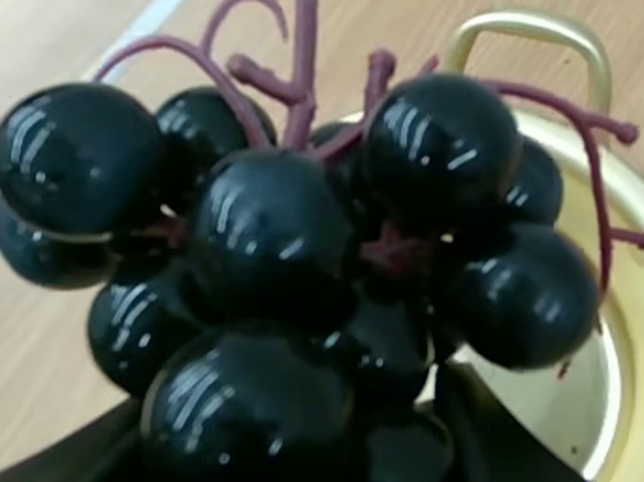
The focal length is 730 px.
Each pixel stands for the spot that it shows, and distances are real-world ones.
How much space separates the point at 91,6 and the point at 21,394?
0.599ft

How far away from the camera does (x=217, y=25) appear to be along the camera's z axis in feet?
1.105

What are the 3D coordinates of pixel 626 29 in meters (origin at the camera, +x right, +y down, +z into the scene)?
(0.129, -0.090, 0.292)

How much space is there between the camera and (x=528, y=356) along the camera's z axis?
0.322 ft

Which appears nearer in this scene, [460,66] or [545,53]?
[460,66]

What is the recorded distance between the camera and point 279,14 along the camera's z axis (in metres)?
0.326

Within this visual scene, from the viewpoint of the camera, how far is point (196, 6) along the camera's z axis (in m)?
0.348

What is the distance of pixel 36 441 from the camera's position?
318mm

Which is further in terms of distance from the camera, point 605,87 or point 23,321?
point 23,321

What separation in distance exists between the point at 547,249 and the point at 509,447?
27 millimetres

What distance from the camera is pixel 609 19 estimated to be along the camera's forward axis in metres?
0.295

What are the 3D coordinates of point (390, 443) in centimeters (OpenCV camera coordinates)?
(0.9, 2.5, 9.1)

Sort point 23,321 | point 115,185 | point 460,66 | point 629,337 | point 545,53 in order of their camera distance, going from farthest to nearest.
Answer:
1. point 23,321
2. point 545,53
3. point 460,66
4. point 629,337
5. point 115,185

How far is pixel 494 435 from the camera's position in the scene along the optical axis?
3.64 inches

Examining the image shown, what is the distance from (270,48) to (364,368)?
0.258m

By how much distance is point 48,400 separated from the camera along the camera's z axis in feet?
1.052

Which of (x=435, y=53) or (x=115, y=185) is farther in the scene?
(x=435, y=53)

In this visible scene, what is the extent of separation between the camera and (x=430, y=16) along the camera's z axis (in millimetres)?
316

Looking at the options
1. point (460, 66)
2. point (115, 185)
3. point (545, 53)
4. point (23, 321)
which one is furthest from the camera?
point (23, 321)

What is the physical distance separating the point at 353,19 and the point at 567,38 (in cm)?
13.9

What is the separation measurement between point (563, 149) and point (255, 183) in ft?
0.481

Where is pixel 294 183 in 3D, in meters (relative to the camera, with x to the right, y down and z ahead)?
(-0.003, -0.007, 0.094)

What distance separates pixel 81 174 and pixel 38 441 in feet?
0.825
